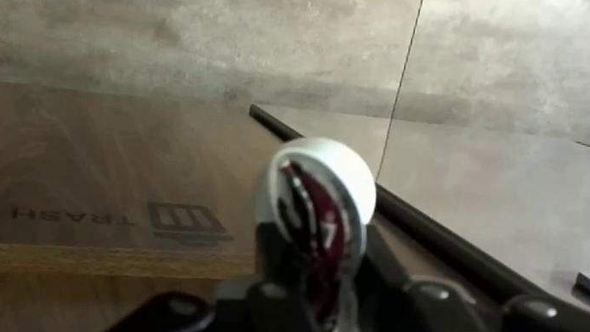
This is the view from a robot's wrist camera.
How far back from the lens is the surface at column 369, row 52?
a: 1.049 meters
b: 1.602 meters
a
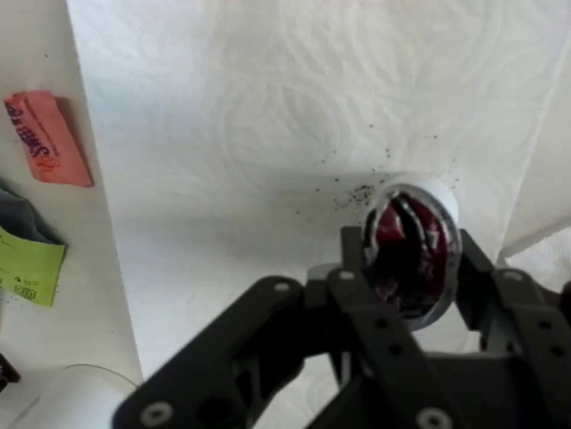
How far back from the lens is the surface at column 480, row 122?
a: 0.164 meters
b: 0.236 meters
a
